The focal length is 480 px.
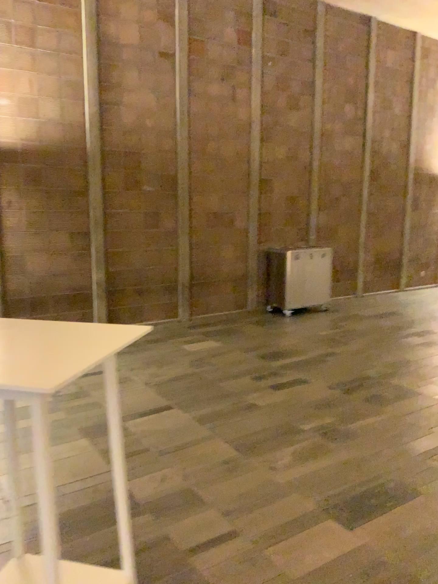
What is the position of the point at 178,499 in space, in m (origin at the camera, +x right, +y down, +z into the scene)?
(-0.23, 1.14, 2.63)

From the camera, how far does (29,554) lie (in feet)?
6.01

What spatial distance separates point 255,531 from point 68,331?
150 cm

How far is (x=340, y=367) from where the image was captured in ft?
15.9

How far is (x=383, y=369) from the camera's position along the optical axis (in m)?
4.77

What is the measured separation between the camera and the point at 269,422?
3646 millimetres

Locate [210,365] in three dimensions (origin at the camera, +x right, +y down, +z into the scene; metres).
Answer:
(-0.10, 0.77, 4.95)

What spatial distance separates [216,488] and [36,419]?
1825mm

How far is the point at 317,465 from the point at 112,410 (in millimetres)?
1854

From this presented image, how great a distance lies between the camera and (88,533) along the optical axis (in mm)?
2348

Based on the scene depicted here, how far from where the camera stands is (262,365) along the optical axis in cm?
495

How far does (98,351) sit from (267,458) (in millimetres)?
2059

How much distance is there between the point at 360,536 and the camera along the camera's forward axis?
7.70 feet

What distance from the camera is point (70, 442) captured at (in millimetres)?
3232

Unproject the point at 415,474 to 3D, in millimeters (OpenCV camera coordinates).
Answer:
(1180, 1113, 2920)

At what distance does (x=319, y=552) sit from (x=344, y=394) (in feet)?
6.77

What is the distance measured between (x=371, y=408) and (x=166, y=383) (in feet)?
5.91

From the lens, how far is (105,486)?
278 centimetres
